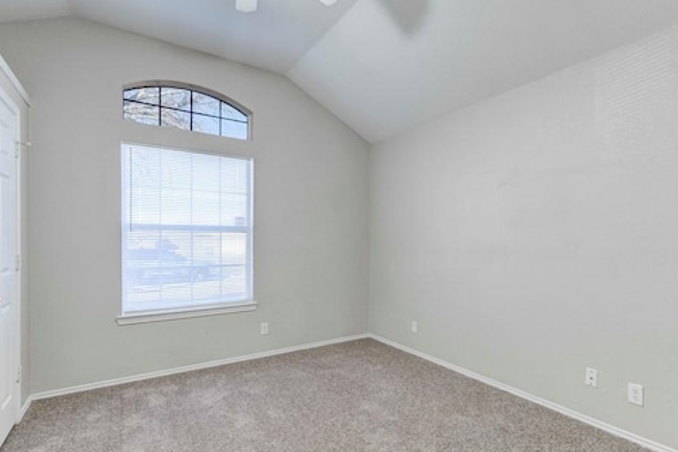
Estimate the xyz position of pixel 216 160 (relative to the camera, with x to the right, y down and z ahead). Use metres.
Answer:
(-1.12, -0.60, 3.80)

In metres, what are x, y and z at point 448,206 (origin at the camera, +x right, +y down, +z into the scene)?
(1.03, -0.17, 3.58)

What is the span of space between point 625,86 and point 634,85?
0.05 m

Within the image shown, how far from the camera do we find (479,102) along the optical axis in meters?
3.27

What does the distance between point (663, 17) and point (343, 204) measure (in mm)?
3080

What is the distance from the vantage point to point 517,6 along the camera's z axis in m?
2.38

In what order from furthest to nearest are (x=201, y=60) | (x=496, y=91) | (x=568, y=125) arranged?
(x=201, y=60)
(x=496, y=91)
(x=568, y=125)

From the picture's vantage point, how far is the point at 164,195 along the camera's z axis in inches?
140

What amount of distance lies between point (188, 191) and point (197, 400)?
1779mm

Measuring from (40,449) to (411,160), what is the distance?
11.7 ft

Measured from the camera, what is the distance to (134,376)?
132 inches

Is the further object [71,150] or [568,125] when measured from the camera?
[71,150]

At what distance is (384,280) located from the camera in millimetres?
4362

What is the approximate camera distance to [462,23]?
2664 millimetres

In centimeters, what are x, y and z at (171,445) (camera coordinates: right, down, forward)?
(-95, 127, 227)

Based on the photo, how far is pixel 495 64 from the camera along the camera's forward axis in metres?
2.84

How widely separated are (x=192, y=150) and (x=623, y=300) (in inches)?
139

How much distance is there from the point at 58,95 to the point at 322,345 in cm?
316

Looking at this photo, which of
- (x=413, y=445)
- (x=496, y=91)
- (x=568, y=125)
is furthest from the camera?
(x=496, y=91)

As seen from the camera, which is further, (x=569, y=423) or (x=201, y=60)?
(x=201, y=60)

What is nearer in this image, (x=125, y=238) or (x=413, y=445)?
(x=413, y=445)

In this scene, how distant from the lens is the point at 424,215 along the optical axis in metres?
3.85

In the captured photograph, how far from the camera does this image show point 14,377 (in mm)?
2567
